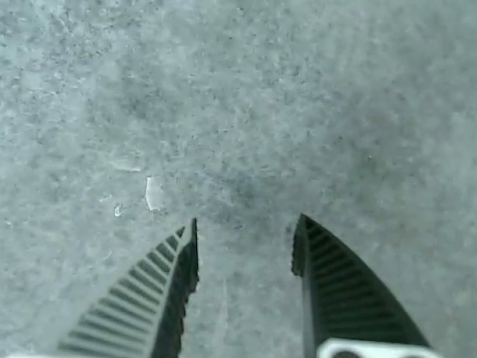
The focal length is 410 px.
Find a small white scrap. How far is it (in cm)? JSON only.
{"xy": [154, 192], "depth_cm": 14.9}
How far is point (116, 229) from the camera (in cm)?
15.0
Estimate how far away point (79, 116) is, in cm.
14.1
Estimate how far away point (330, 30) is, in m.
0.14
